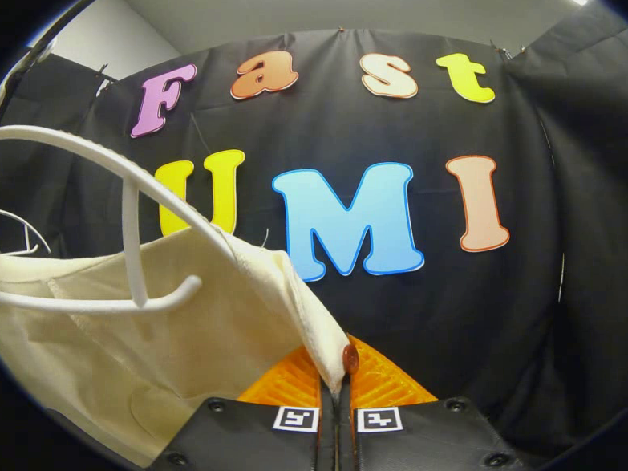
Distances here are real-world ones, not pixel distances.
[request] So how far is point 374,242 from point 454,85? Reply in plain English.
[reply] In the real scene, point 374,242 and point 454,85 are separated by 0.718 metres, point to point.
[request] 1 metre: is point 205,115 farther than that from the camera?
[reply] No
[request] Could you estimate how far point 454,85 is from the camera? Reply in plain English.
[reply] From the viewpoint of this photo, point 454,85 is 0.667 metres away.
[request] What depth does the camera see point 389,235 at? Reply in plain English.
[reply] From where the picture was taken, point 389,235 is about 0.624 metres away.
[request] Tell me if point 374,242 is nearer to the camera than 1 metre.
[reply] Yes
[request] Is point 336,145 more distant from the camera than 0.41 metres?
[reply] Yes
